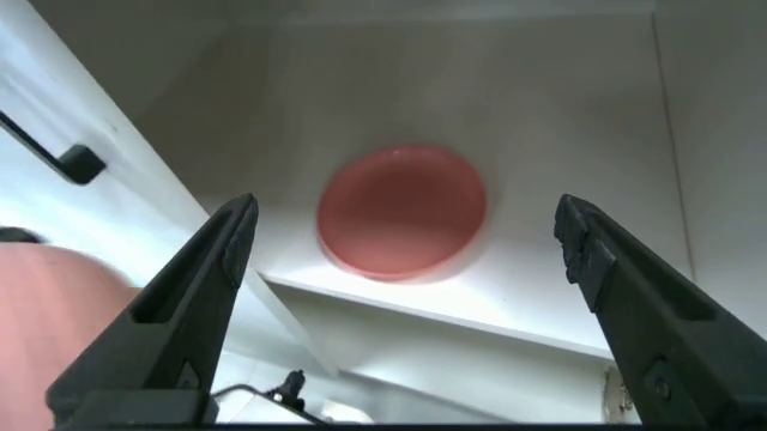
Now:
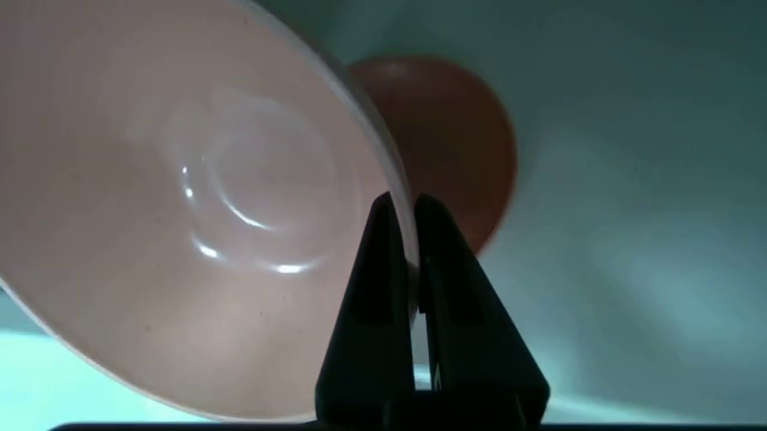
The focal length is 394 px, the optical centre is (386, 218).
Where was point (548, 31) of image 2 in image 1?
[518, 149]
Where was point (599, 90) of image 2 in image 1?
[537, 181]
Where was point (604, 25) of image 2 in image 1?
[544, 152]
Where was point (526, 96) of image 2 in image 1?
[503, 177]
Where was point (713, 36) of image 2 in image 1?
[587, 167]
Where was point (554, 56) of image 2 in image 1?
[519, 162]
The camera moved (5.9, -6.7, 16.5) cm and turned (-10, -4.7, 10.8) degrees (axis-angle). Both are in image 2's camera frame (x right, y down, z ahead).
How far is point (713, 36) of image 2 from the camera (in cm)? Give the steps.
Same point in image 1: (587, 167)
Lens distortion: small
With the camera's turn undone = (587, 167) rotated by (10, 4.7, -10.8) degrees = (619, 46)
Parallax in x = 619 - 713 = -94 px
Pixels from centre = 619 - 386 = 233 px
Depth = (focal length × move right - pixels from centre × move ahead) / parallax = (394 × 5.9 - 233 × 16.5) / (-94) = (2324.6 - 3844.5) / (-94) = -1519.9 / (-94) = 16.2 cm
